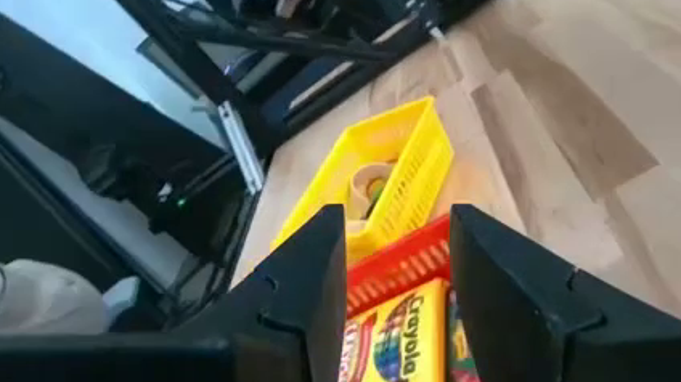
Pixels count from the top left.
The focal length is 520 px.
How far do the fingertips need to slide left or right to match up with the yellow basket at (413, 182)? (Unit: meters)
Close to 0.030 meters right.
Please report the distance between the fingertips and the red basket at (408, 262). (Unit: meters)
roughly 0.209 meters
How far does the TCP still need to travel forward to reach the level of the yellow basket at (413, 182)? (Unit: meters)
Still 0.265 meters.
